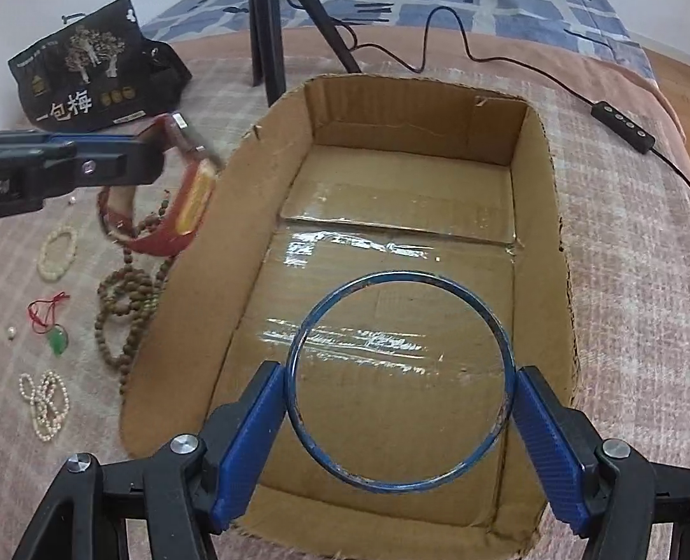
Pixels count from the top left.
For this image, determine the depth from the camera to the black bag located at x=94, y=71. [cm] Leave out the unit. 32.5
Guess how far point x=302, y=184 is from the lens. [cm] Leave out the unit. 27.3
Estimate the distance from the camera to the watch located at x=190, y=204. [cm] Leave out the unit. 13.1
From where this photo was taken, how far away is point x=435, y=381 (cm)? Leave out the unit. 19.0
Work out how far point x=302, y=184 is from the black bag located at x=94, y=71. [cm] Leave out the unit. 30.5
